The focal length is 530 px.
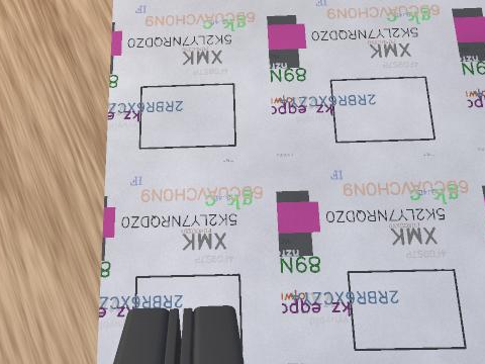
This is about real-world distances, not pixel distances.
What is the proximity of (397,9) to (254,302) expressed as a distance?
163mm

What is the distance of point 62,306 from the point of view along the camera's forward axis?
0.227 m

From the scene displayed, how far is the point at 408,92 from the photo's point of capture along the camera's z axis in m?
0.257

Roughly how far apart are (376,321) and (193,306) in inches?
3.06

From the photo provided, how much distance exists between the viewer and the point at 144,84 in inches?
10.16

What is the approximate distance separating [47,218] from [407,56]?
0.620ft

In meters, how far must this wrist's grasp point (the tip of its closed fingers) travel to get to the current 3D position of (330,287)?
0.117

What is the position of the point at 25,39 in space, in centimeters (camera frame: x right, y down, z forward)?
(-11.2, -7.3, 26.6)

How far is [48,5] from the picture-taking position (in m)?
0.271

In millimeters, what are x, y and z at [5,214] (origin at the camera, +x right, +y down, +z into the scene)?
(-109, 15, 239)

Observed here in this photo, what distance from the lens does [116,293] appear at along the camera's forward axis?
0.229 metres

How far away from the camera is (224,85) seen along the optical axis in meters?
0.258

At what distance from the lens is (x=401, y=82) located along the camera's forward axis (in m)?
0.259

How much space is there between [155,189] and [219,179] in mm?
29

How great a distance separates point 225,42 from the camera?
265 millimetres

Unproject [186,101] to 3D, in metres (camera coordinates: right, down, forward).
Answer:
(-0.027, -0.039, 0.255)

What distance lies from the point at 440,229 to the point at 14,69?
21.7 centimetres

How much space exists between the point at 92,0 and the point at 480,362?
9.79 inches

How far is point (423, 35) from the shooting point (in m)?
0.266
